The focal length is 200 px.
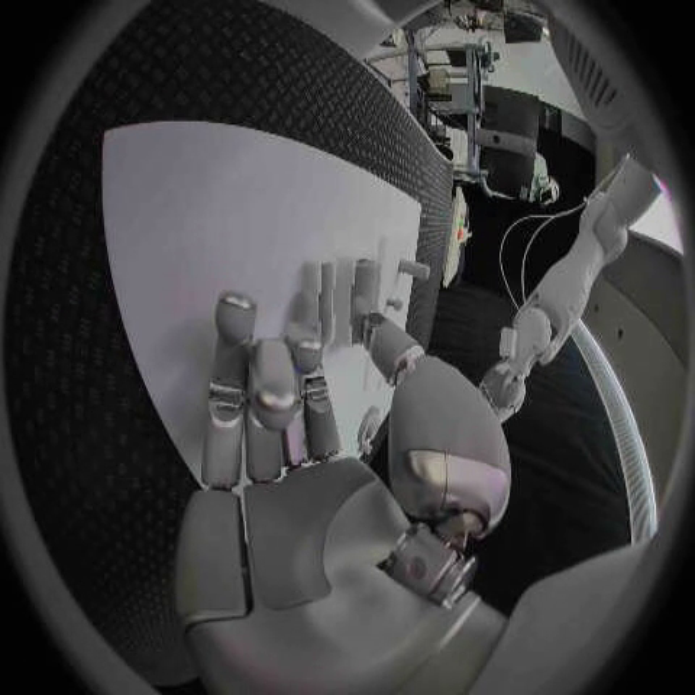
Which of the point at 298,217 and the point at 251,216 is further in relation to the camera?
the point at 298,217

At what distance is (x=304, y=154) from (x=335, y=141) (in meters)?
0.040

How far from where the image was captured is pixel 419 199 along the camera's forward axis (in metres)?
0.280

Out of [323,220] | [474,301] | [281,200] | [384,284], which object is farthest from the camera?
[474,301]

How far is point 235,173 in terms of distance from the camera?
0.072 meters

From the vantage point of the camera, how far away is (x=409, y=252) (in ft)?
0.929

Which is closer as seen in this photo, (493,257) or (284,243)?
(284,243)

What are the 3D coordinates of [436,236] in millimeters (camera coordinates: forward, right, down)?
(434, 241, -226)

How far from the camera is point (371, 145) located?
0.151 m

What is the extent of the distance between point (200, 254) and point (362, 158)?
0.155 metres

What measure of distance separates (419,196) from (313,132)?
0.249 m

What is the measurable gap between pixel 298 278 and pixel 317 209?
4.2 cm

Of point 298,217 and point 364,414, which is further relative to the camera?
point 364,414

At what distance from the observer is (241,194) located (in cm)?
7.9

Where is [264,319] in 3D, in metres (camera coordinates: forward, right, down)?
(0.114, -0.048, -0.014)

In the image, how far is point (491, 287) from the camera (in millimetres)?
2257

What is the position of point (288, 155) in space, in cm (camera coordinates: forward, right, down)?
(9.1, -3.2, -9.0)

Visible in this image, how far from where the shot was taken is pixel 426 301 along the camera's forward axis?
1.640ft

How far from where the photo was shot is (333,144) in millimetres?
118

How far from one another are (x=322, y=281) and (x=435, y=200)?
1.290 ft

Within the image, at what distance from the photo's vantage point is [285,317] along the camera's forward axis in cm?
12.7

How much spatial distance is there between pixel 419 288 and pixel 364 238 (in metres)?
0.270

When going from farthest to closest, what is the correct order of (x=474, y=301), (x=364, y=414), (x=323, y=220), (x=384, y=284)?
(x=474, y=301)
(x=364, y=414)
(x=384, y=284)
(x=323, y=220)
